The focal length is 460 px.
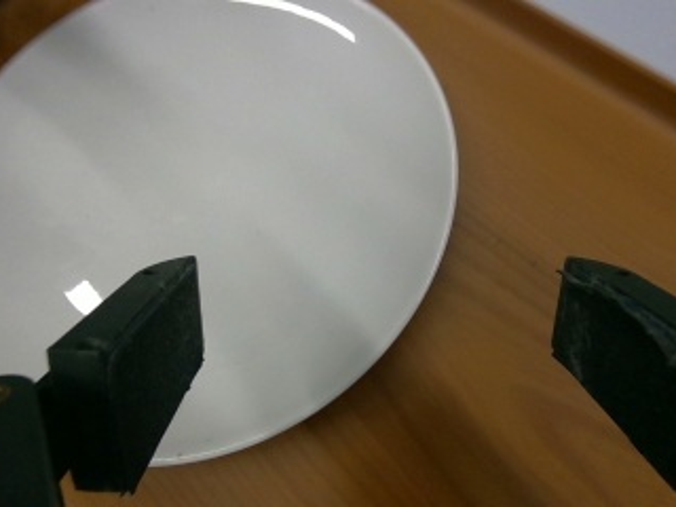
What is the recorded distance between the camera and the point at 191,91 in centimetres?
20.2

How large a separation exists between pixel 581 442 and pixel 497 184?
91mm

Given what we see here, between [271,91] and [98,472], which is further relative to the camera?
[271,91]

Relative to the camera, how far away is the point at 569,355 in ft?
0.30

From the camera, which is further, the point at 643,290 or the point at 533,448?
the point at 533,448

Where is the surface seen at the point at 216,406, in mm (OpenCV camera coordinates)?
(-40, 51, 152)

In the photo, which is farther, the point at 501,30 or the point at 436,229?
the point at 501,30

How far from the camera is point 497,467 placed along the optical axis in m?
0.14

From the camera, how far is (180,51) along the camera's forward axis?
0.21m

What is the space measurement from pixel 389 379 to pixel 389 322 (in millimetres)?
19

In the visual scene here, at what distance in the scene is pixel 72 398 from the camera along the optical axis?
2.52 inches

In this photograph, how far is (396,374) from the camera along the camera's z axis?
0.15 meters

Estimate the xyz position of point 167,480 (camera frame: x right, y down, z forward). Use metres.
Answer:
(-0.055, 0.074, 0.149)

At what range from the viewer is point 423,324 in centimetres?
15.7

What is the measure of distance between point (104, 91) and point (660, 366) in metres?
0.23

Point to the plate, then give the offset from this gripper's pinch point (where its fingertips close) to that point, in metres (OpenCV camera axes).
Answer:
(199,199), offset (-0.064, -0.028, 0.071)

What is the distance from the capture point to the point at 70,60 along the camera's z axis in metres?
0.21

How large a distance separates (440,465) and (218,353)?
8.2 centimetres
